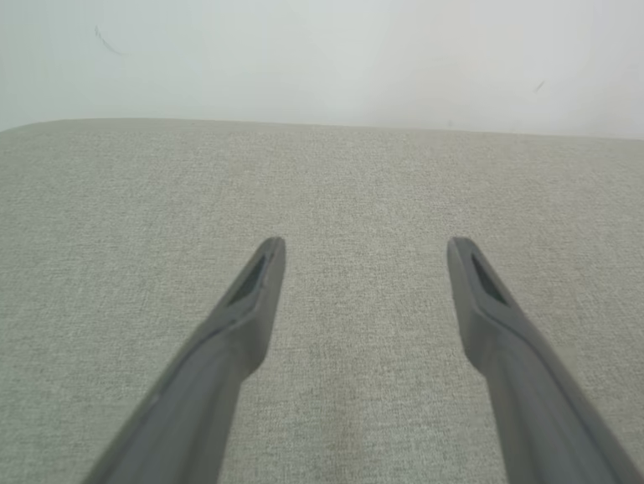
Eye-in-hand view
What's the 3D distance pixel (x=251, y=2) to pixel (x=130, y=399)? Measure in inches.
17.1 inches
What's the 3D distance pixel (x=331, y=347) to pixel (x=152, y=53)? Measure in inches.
17.8 inches
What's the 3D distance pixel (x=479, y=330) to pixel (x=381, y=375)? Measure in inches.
5.4 inches
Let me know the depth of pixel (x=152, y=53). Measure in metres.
0.499 metres
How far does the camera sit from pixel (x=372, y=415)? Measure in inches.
7.8 inches
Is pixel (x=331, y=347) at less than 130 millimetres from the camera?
no
